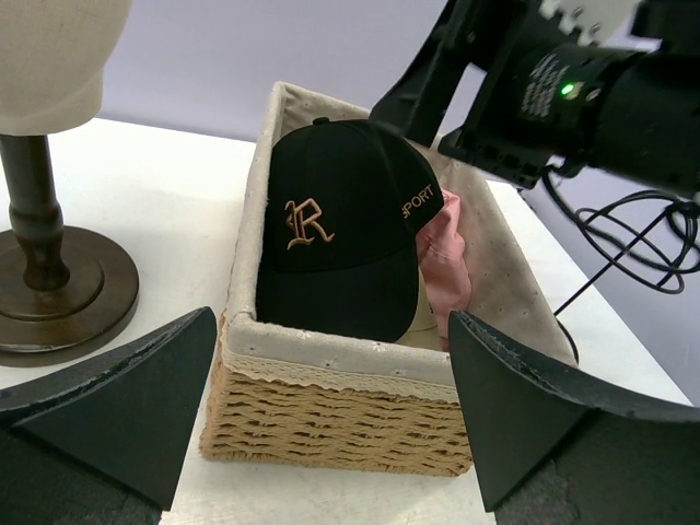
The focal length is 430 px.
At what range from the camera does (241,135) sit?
701 millimetres

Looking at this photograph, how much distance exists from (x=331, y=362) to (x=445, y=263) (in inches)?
8.76

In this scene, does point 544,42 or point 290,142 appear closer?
point 544,42

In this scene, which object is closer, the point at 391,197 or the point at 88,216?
the point at 391,197

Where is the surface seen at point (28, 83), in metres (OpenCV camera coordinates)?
(-0.158, -0.091, 0.210)

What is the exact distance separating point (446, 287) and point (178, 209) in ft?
1.127

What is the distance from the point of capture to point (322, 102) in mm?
497

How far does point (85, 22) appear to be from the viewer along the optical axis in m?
0.208

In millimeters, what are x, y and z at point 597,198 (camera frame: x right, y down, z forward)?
(496, -137, 845)

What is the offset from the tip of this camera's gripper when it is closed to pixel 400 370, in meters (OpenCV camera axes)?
(0.039, 0.048, 0.125)

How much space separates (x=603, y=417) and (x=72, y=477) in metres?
0.086

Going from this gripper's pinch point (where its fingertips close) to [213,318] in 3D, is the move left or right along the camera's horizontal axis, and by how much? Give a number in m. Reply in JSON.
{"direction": "left", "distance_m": 0.041}

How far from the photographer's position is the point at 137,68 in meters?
0.584

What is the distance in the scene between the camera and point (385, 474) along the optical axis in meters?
0.398

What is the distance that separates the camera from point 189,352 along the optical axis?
0.126 metres

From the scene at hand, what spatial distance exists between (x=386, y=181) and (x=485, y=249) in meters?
0.140

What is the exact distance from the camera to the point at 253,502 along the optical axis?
344 mm

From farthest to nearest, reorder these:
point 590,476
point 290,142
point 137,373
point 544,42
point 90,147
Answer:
point 90,147
point 290,142
point 544,42
point 137,373
point 590,476

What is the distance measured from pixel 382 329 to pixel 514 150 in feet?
0.548

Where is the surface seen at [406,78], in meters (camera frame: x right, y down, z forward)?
(0.038, -0.122, 0.276)

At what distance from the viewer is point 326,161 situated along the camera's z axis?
0.359 m

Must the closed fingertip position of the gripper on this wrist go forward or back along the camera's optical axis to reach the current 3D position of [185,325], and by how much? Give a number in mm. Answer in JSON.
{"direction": "back", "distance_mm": 25}

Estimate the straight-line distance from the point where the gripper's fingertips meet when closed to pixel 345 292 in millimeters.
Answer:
199

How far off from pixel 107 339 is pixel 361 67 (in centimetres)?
52.9

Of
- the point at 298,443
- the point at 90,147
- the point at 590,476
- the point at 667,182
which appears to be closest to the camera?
the point at 590,476

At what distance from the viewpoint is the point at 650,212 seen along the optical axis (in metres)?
0.754
